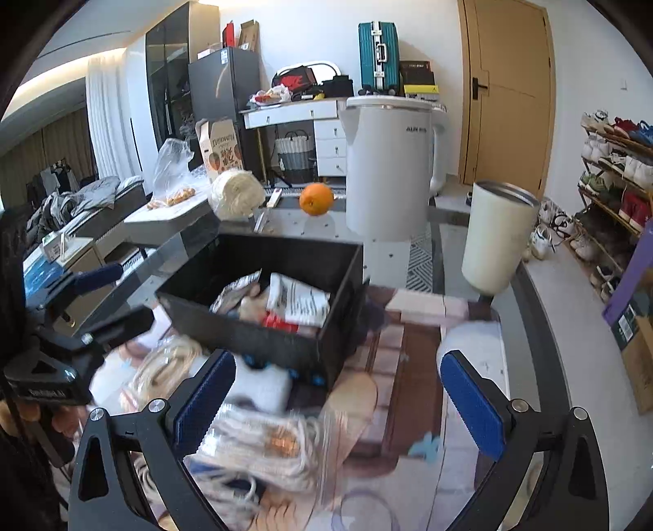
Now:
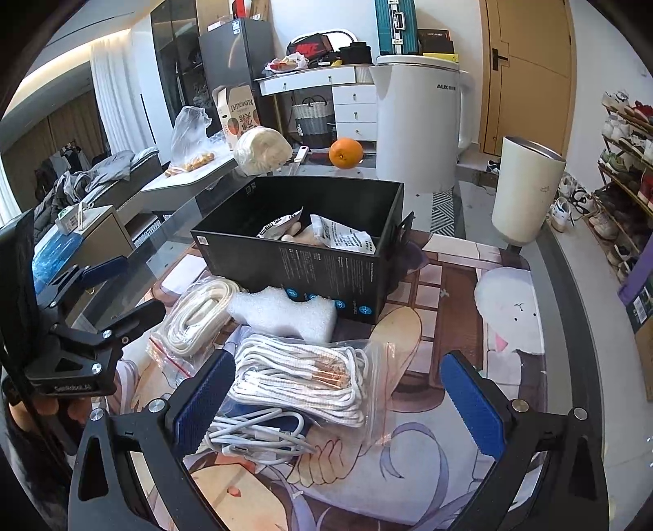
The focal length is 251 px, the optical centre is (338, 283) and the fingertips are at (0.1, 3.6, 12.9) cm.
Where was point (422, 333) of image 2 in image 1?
[377, 401]
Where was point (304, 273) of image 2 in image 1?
[259, 342]
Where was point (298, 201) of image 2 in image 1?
[260, 259]
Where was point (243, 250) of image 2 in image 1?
[201, 317]
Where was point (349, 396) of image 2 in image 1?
[298, 464]
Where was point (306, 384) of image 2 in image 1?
[259, 452]
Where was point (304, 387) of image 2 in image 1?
[257, 454]
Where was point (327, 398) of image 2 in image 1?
[278, 465]
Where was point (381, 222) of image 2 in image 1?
[336, 289]
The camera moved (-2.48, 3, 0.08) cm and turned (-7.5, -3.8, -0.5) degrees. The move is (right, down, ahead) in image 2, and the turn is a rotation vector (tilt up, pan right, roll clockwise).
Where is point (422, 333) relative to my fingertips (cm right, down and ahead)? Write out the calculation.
Same point in image 1: (377, 401)
Lens distortion: too large to triangulate
Estimated depth ≈ 19.4 cm
Right of the camera ≈ 6.8 cm
Down from the camera ≈ 4.1 cm
From the fingertips = (right, down, depth) - fingertips = (6.8, 4.1, 19.4) - (0.1, 3.6, 12.9) = (6.7, 0.5, 6.5) cm
If I closed now, would that point be between the fingertips? no
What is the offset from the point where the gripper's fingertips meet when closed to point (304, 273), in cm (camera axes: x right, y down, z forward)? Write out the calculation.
Same point in image 1: (259, 342)
Lens distortion: too large to triangulate
Estimated depth ≈ 18.6 cm
Right of the camera = (x - centre x) * depth / focal length = (304 - 338) * 18.6 / 251 = -2.5 cm
Down from the camera = (y - centre y) * depth / focal length = (273 - 283) * 18.6 / 251 = -0.7 cm
From the fingertips = (right, down, depth) - fingertips = (-2.5, -0.7, 18.6) - (0.1, 3.6, 12.9) = (-2.6, -4.3, 5.7) cm
If I closed now, would that point be between the fingertips? no
